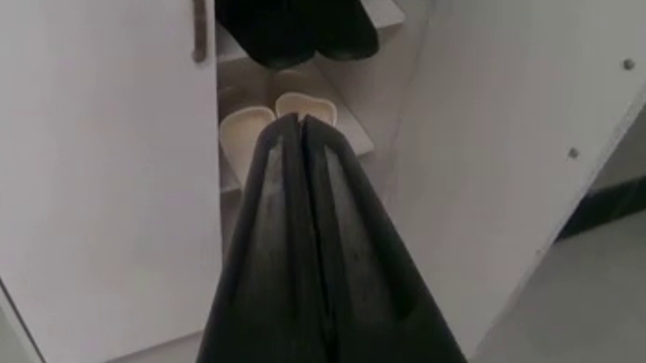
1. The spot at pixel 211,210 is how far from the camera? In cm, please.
64.4 cm.
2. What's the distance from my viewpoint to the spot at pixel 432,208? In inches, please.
29.6 in.
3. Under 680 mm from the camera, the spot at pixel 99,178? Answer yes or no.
Yes.
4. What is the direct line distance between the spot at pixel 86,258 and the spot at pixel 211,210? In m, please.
0.138 m.
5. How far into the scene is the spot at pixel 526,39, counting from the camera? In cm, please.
52.9 cm.
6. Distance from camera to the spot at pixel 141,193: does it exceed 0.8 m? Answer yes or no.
No.
